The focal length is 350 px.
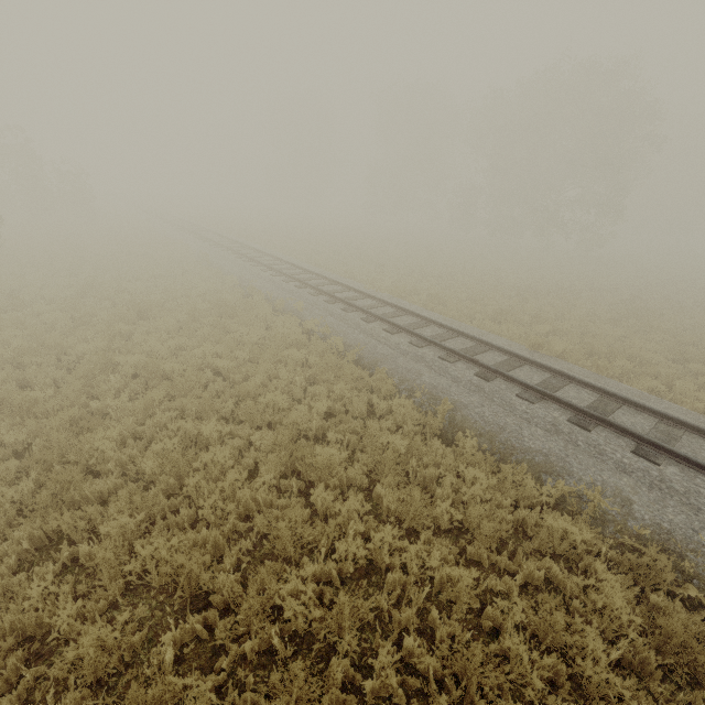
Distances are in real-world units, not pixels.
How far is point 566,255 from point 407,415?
34.4 meters

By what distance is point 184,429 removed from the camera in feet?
23.2

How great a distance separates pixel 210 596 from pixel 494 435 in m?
5.90

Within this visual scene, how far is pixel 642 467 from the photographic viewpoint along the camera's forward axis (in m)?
6.66

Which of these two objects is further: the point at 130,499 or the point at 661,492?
the point at 661,492

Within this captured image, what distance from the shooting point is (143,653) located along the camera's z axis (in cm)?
405

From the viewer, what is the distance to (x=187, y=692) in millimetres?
3520

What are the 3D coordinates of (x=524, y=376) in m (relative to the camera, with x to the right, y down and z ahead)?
(4.76, 0.65, 9.73)

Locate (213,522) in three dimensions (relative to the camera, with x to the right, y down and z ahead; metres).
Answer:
(-2.24, 2.74, 5.67)

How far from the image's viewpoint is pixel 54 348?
9922mm

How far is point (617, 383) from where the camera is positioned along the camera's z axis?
33.1 feet

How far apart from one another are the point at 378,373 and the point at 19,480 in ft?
25.1

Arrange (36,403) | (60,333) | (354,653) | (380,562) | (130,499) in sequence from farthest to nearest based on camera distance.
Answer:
(60,333) > (36,403) > (130,499) > (380,562) > (354,653)

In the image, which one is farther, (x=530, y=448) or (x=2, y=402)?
(x=2, y=402)

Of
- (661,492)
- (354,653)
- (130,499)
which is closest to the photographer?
(354,653)

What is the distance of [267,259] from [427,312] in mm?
11270

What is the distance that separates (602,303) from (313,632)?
838 inches

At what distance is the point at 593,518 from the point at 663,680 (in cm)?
214

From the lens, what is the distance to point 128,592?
4.64 metres

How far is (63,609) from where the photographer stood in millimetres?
4160

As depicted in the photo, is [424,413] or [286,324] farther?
[286,324]

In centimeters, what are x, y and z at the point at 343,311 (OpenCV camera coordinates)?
(-36, -160, 1367)

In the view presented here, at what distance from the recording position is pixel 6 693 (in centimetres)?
365
